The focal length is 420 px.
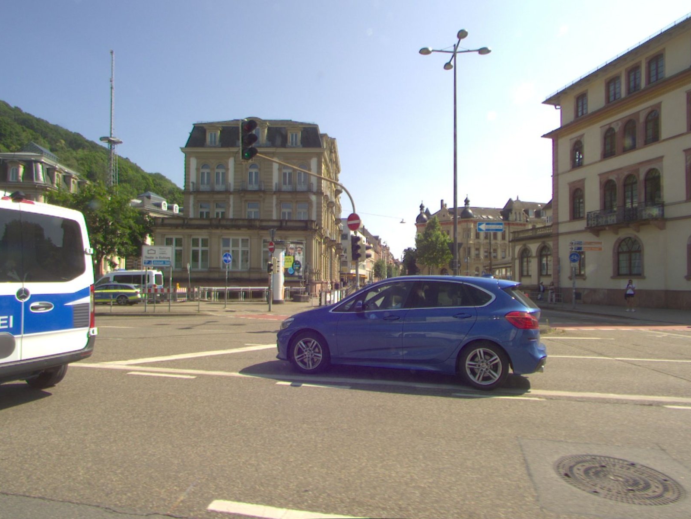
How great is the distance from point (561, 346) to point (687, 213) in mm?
20059

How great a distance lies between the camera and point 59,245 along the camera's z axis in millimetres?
5179

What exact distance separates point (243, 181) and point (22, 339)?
1715 inches

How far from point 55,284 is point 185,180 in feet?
148

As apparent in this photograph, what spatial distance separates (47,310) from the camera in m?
4.94

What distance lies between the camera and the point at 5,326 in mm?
4652

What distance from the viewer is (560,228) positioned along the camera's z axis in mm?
32984

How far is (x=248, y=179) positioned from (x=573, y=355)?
42313 millimetres

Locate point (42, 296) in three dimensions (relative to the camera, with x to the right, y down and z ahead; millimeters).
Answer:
(-3428, 411, 4906)

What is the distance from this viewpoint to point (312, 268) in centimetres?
4066

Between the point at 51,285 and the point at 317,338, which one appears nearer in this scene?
the point at 51,285

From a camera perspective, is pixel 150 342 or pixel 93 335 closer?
pixel 93 335

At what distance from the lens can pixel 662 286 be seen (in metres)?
24.7

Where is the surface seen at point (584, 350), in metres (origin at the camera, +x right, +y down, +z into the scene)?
(5.50, 2.02, 9.56)

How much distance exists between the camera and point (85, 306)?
541 centimetres

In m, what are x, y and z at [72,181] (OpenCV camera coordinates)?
(-31.35, -8.63, 49.85)

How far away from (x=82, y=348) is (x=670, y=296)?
2937 cm

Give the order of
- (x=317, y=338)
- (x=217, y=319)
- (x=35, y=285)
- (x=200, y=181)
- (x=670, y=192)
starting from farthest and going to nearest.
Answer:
(x=200, y=181) → (x=670, y=192) → (x=217, y=319) → (x=317, y=338) → (x=35, y=285)

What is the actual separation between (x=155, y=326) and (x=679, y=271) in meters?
27.5

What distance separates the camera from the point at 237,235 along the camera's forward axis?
40.4m

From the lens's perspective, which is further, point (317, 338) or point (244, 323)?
point (244, 323)

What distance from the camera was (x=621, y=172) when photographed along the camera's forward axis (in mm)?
27814

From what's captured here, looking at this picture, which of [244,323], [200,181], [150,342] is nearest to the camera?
[150,342]
